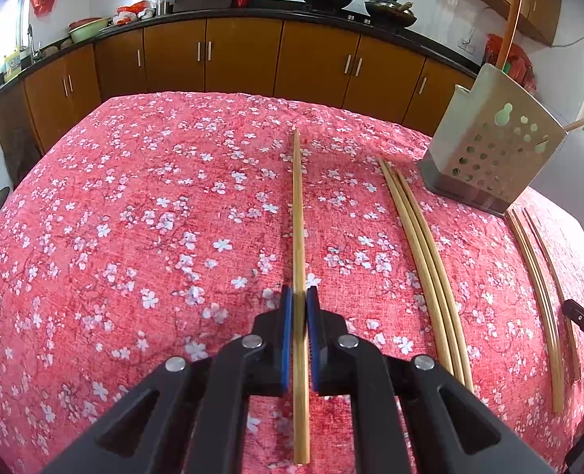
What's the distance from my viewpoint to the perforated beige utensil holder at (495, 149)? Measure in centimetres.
about 15.9 centimetres

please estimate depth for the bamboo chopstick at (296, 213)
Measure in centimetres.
about 16.3 centimetres

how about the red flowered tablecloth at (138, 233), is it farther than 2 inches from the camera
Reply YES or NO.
YES

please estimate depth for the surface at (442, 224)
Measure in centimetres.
about 18.6 centimetres

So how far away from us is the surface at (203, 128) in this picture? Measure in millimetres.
about 222 millimetres

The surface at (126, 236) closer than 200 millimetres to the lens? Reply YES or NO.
YES

